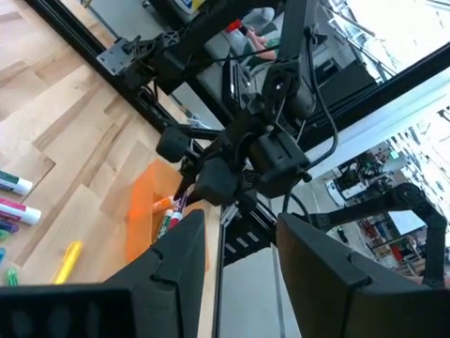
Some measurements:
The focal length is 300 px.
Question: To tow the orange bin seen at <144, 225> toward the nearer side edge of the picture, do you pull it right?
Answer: no

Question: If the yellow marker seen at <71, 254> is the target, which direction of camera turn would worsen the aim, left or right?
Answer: right

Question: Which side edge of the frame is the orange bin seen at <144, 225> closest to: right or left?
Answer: left

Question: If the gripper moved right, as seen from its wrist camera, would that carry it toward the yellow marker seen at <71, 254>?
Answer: no

